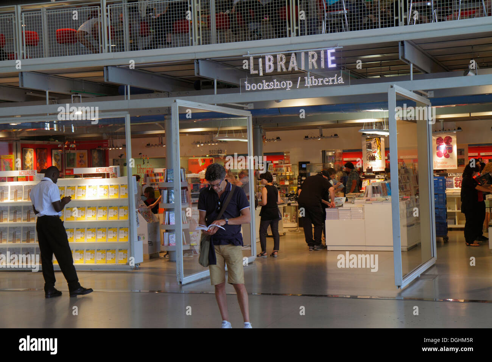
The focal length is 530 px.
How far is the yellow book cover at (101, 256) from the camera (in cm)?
921.9
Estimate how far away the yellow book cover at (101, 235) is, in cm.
918.8
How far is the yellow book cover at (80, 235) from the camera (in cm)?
925.0
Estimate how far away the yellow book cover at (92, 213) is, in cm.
922.7
